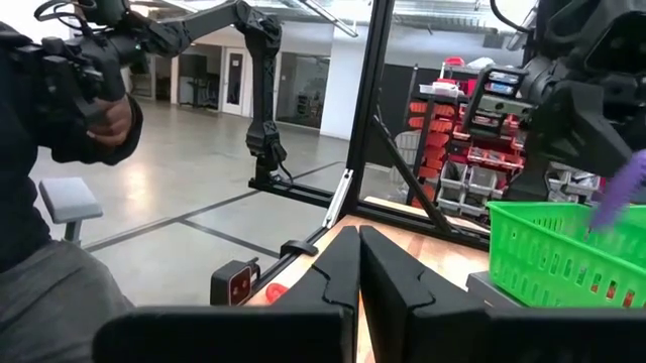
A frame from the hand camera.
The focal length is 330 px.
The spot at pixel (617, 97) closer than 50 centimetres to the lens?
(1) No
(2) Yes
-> (2) Yes
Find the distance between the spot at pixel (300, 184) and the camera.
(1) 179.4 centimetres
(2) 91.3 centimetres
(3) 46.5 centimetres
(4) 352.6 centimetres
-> (2) 91.3 centimetres
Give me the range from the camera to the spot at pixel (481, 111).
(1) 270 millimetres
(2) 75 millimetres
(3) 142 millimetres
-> (1) 270 millimetres
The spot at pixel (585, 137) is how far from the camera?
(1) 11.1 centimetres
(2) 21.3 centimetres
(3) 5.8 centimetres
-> (2) 21.3 centimetres
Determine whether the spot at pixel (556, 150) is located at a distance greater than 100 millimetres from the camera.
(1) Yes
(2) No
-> (1) Yes
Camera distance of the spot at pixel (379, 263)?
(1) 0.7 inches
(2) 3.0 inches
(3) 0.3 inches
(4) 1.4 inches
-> (2) 3.0 inches
